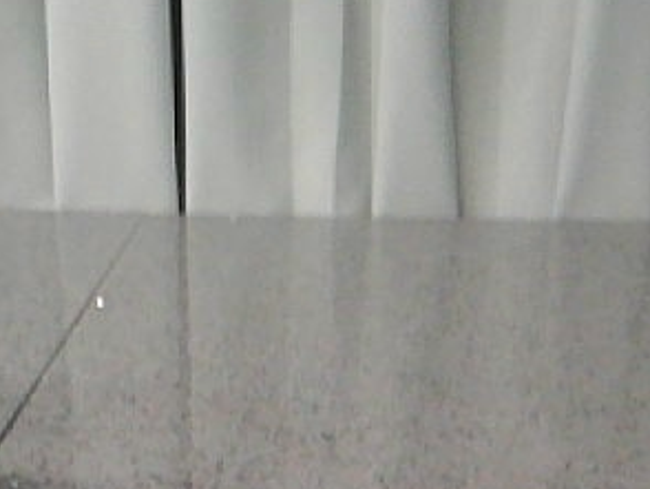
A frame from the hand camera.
farther from camera: the spot at (215, 12) or the spot at (476, 448)?
=> The spot at (215, 12).
Now determine: the spot at (449, 352) or the spot at (242, 209), which is farther from the camera?
=> The spot at (242, 209).
Please report the distance between the lens and the spot at (407, 111).
=> 0.726 m.
how far is it the spot at (449, 352) to the spot at (51, 167)
=> 0.382 m.
Determine the distance from the spot at (407, 111) to the spot at (215, 12).
=> 0.140 m.
From this vantage point, how far off is the spot at (38, 202)?
=> 0.774 m.
